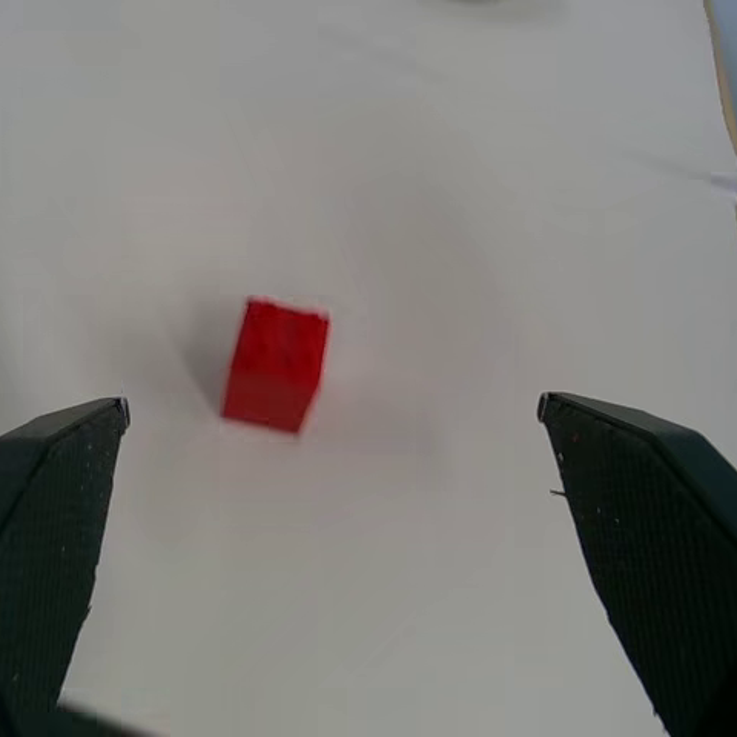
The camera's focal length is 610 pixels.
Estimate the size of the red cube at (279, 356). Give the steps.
Physical span ≈ 4.4 cm
Edges: (263, 424), (291, 309)
Span in pixels = √((291 - 263)² + (424 - 309)²) = 118 px
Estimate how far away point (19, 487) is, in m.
0.067
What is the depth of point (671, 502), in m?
0.069
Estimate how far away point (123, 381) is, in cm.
23.2
